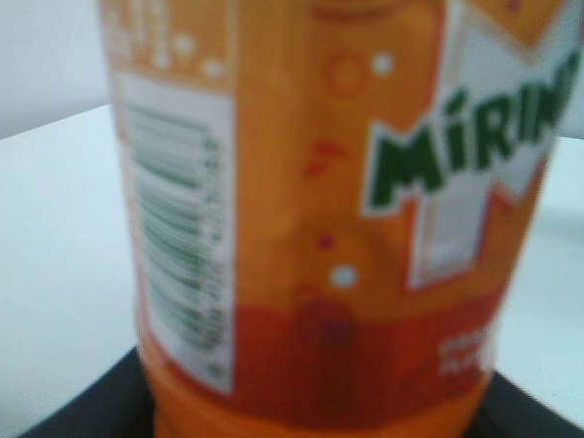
**From this vantage point, how far off is the spot at 0,212?**
0.302 metres.

**whether the spot at 34,262 is farther from the viewer than the spot at 91,71**
No.

**Compared with the spot at 17,380, is the spot at 79,83 closer to the camera?**
No.

**Distance of the spot at 79,162 from the lens?**
0.374 metres.

**Estimate the real-world distance between the spot at 91,71 and the spot at 17,380.**
0.423 metres.

